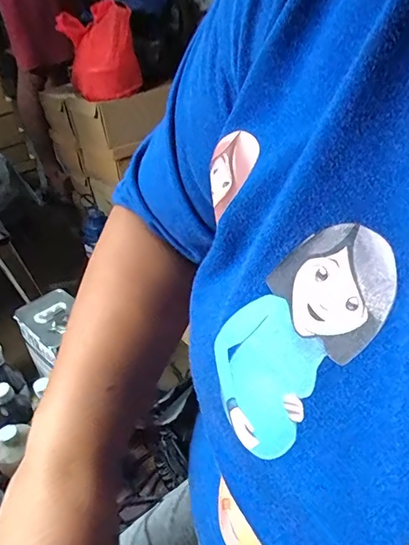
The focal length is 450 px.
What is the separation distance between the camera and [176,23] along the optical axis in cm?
105.7

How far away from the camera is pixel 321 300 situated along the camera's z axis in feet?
0.53

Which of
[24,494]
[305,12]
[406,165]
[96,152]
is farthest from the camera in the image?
[96,152]

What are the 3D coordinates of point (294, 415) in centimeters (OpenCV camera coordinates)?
(3.2, 5.1, 15.7)

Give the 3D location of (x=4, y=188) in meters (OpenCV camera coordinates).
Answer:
(-0.683, -0.287, 1.536)

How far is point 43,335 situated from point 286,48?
2.397 ft

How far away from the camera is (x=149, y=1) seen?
3.385 feet

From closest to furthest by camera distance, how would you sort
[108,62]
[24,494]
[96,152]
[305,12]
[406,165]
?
[406,165] → [305,12] → [24,494] → [108,62] → [96,152]

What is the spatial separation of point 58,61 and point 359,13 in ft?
5.49

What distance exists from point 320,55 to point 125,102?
2.978 feet

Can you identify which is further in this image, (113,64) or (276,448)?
(113,64)

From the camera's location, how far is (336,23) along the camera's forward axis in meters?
0.17

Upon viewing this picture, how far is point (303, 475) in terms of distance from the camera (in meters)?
0.15

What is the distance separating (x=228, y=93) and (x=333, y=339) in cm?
13.1

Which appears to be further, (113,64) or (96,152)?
(96,152)

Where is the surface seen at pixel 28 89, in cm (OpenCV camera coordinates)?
(-59.8, -62.3, 154.0)

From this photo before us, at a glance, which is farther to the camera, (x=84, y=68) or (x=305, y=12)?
(x=84, y=68)

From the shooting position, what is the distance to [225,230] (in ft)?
0.64

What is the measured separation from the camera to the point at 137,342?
283mm

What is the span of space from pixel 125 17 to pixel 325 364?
1.00 m

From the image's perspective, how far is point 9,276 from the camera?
1179 mm

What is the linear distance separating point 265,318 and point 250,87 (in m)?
0.10

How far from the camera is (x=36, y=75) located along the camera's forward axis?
151.7 centimetres
